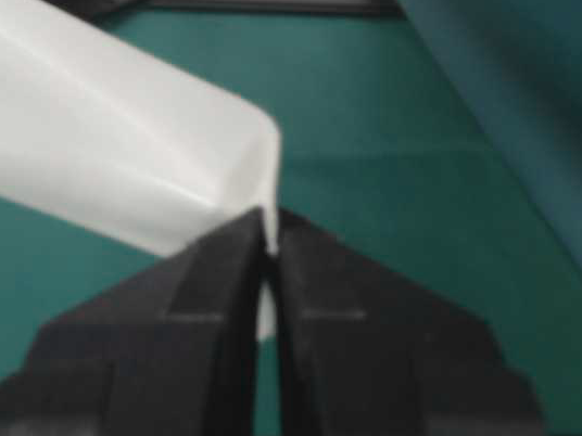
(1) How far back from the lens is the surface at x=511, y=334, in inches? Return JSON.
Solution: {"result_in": 10.9}
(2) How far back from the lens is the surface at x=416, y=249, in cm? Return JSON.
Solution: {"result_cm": 29.8}
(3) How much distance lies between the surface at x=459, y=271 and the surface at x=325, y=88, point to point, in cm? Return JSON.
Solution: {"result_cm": 12.6}
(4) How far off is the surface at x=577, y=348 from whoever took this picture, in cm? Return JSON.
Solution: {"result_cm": 27.8}
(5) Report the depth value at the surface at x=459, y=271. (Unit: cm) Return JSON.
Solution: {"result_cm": 29.4}
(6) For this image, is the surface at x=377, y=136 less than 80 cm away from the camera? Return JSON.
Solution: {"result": true}
